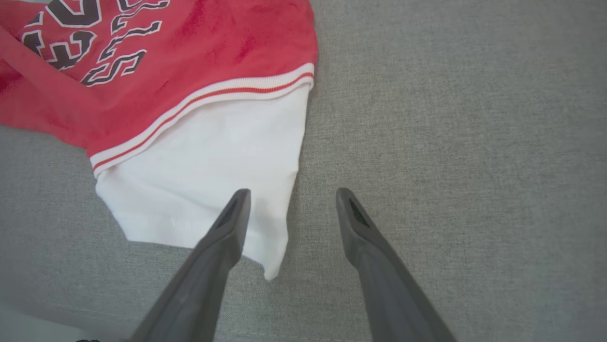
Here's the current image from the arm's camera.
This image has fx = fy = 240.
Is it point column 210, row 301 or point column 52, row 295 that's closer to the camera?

point column 210, row 301

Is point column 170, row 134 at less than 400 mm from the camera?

yes

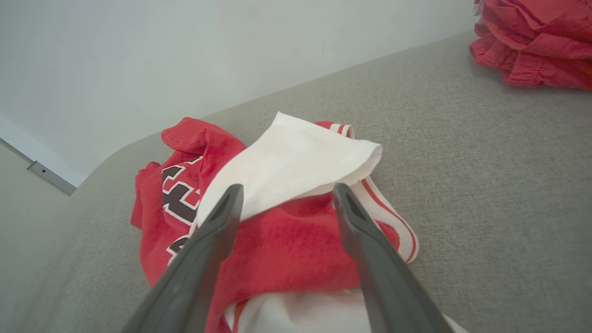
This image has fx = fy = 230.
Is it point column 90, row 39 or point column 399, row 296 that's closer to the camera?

point column 399, row 296

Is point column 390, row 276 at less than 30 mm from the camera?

no

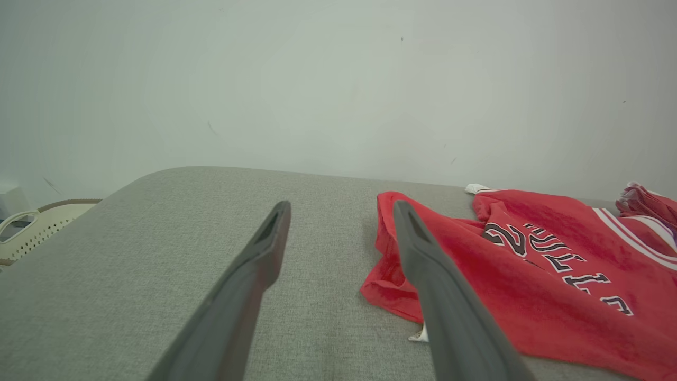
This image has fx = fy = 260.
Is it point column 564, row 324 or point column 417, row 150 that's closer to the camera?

point column 564, row 324

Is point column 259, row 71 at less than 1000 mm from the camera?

yes

